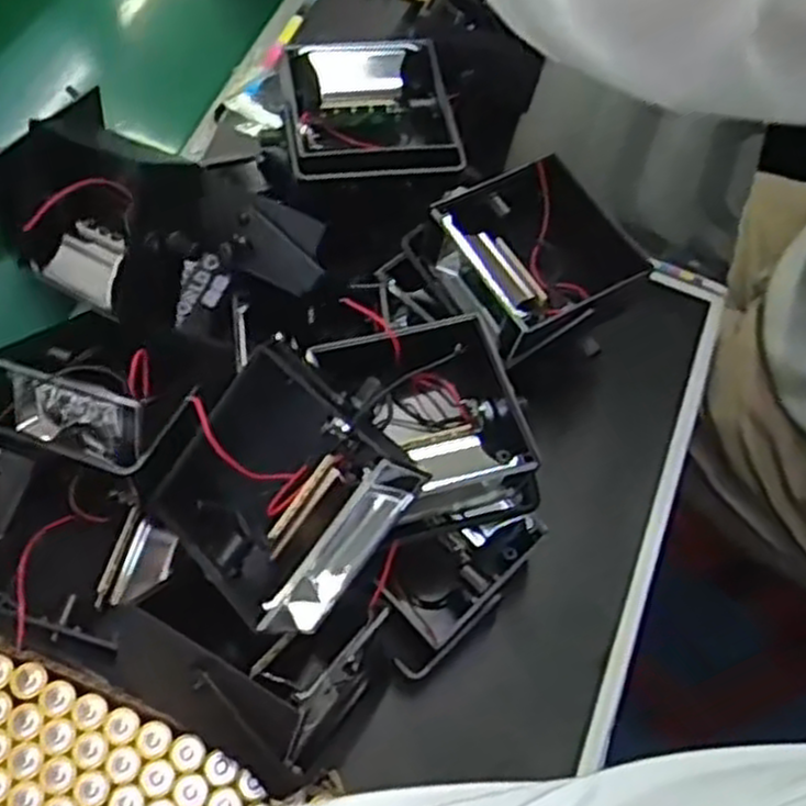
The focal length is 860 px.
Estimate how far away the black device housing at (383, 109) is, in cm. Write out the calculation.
Opposite edges: (281, 116), (454, 117)
Physical size ≈ 9.6 cm
Size in pixels = √((454 − 281)² + (117 − 116)²) = 173 px
Distance = focal length × physical size / size in pixels = 860 × 9.6 / 173 = 47.7 cm
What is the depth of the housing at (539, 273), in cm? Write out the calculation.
Opposite edges: (454, 300), (593, 201)
Physical size ≈ 8.8 cm
Size in pixels = √((593 − 454)² + (300 − 201)²) = 171 px
Distance = focal length × physical size / size in pixels = 860 × 8.8 / 171 = 44.3 cm
